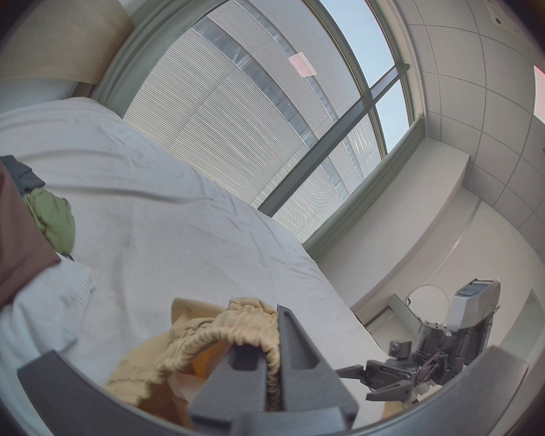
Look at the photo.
How far from the camera would you say the surface at (253, 138) is? A rough figure will do. Answer in a sentence.
The range from the camera to the surface at (253, 138) is 116 centimeters.

Along the viewing direction, how far away is the surface at (314, 253)? A rough figure will do. Answer in a sentence.
From where the picture was taken, the surface at (314, 253) is about 193 centimeters away.

From the camera, how far is the surface at (291, 109)? A rough figure will do. Answer in a sentence.
Along the camera's viewing axis, the surface at (291, 109) is 116 centimeters out.

Measure the straight-line distance from the surface at (358, 301) to the surface at (253, 138). A rough figure will do. Answer in a sentence.
The surface at (358, 301) and the surface at (253, 138) sit about 206 centimeters from each other.

Depth reading at the surface at (142, 222)? A rough figure will do. Answer in a sentence.
From the viewpoint of this photo, the surface at (142, 222) is 30 centimeters away.

